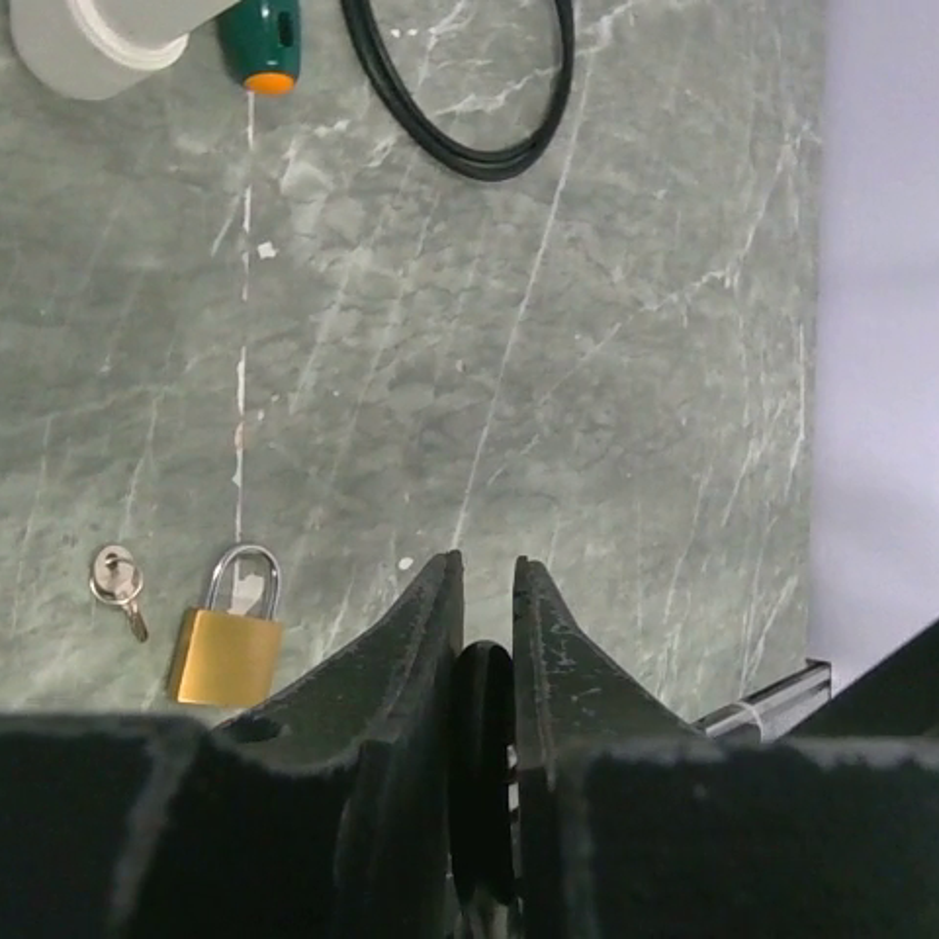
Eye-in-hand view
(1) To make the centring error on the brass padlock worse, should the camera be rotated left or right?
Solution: right
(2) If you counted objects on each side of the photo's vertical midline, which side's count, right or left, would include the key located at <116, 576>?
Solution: left
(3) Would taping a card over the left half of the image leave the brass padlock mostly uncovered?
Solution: no
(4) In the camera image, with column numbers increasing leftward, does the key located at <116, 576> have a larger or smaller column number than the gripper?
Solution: larger
